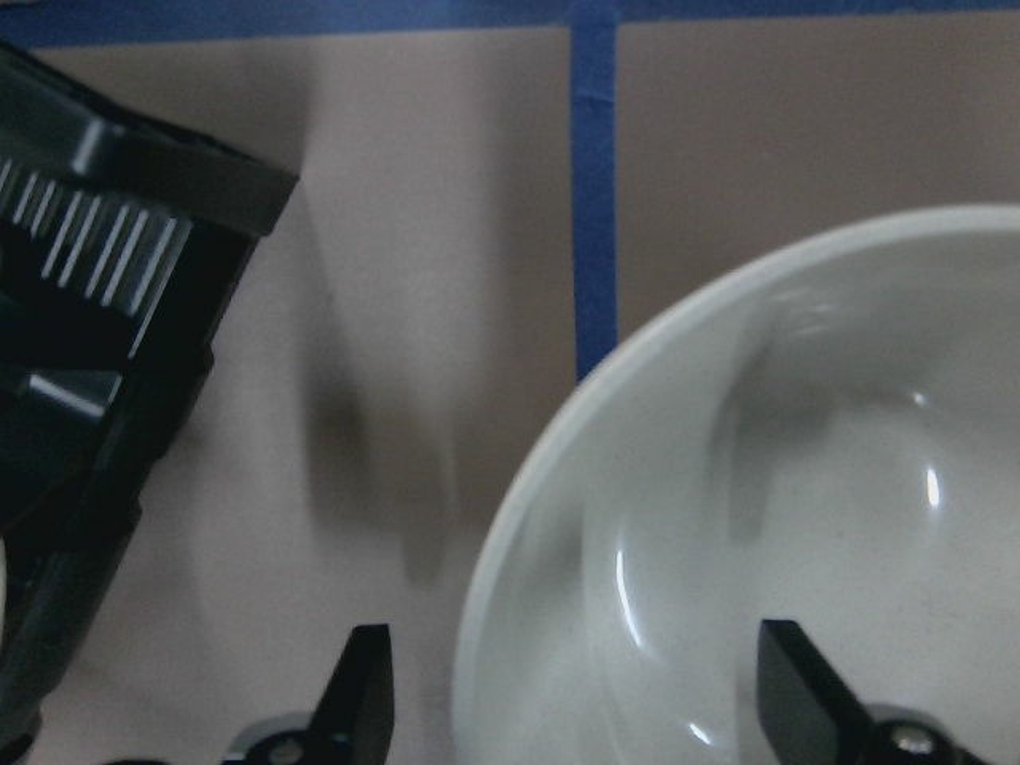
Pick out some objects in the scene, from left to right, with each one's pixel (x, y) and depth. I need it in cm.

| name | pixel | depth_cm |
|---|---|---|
| black plastic object | [126, 238] | 14.3 |
| white bowl | [824, 434] | 17.4 |

